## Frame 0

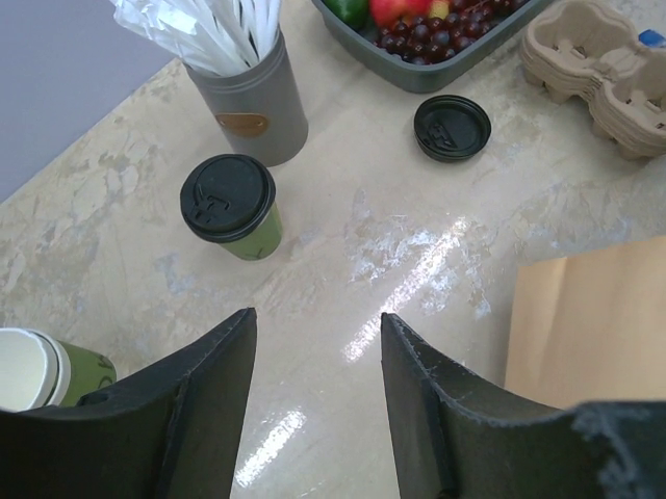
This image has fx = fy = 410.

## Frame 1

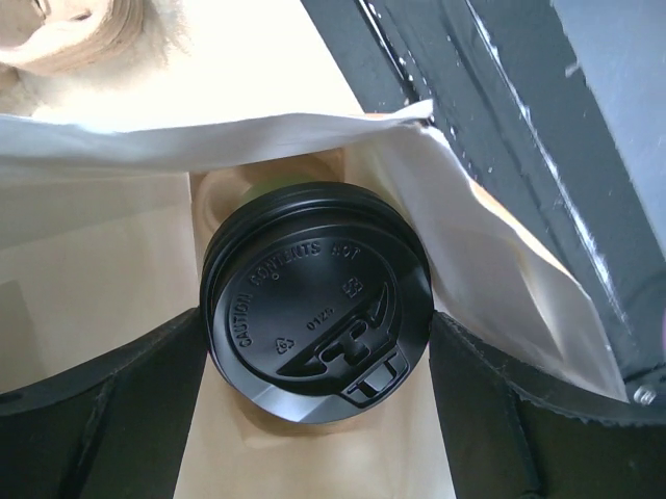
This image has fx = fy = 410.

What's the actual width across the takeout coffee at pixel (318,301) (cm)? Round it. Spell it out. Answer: eight centimetres
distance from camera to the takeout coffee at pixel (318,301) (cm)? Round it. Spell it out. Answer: fourteen centimetres
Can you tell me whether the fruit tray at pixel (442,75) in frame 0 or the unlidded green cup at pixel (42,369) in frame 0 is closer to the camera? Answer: the unlidded green cup
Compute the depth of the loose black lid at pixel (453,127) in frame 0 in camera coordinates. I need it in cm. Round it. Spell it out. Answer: fifty centimetres
